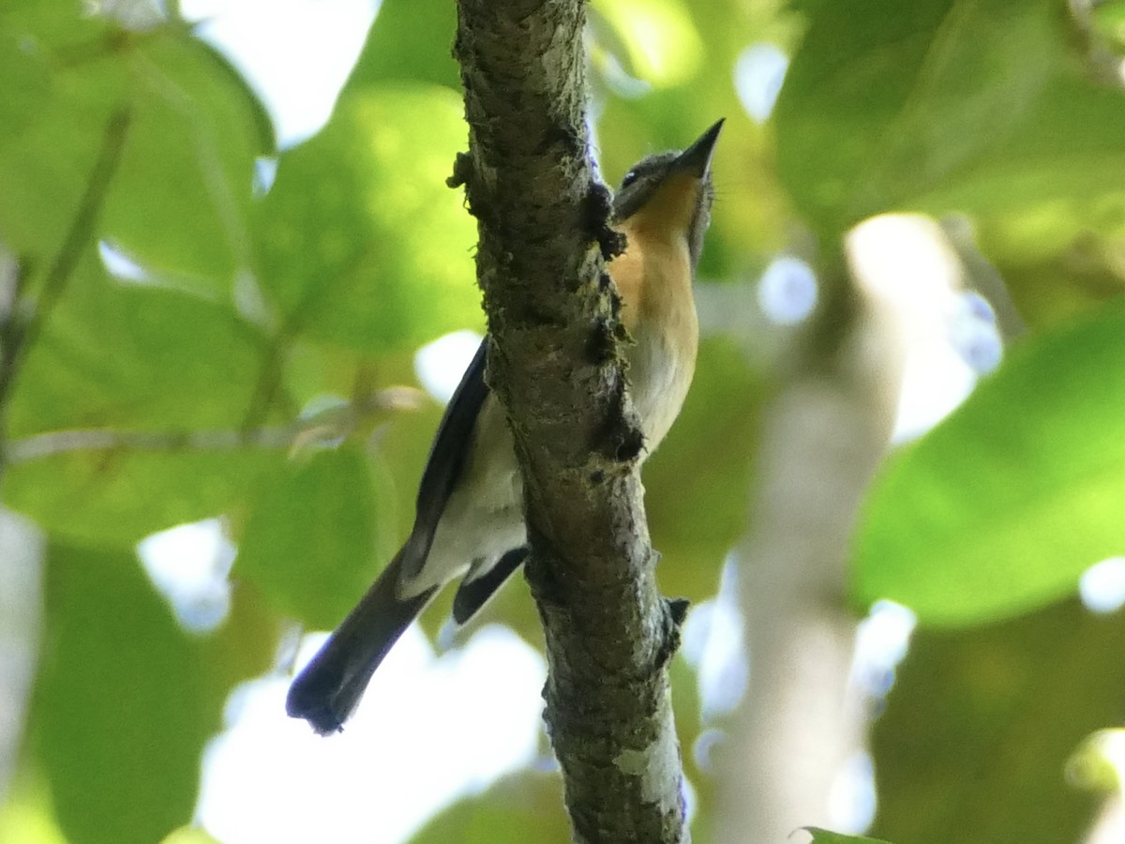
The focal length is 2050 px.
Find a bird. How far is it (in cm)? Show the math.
Position in the image: (484, 440)
Endpoints: (313, 728), (722, 120)
Size in the image = sqrt((722 - 313)**2 + (728 - 120)**2) = 733 px
Physical size ~ 14.0 cm
Distance from the camera = focal length * physical size / size in the image = 2050 * 14.0 / 733 = 39.2 cm
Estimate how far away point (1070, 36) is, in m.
0.272
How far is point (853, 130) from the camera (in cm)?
27.0
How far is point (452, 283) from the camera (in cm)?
30.0
